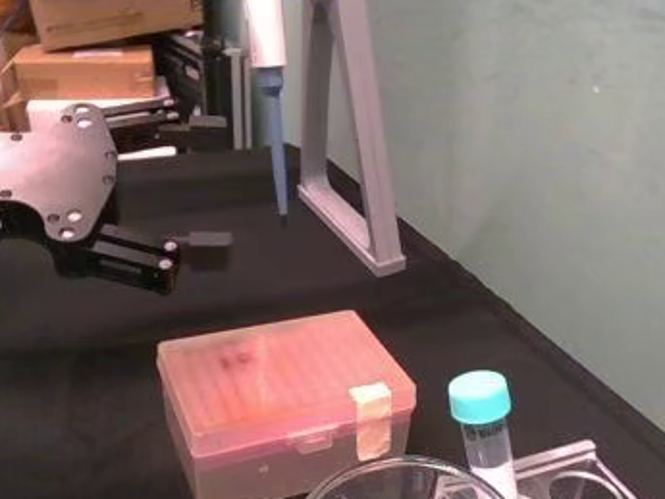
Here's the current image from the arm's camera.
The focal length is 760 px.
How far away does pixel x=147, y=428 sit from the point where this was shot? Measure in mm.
423
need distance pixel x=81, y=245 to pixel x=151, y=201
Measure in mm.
373
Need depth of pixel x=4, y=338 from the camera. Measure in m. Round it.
0.49
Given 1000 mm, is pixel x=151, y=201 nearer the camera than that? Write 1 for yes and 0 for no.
1
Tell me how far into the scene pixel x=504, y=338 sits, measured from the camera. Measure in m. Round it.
0.52
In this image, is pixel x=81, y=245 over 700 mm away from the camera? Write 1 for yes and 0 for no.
0
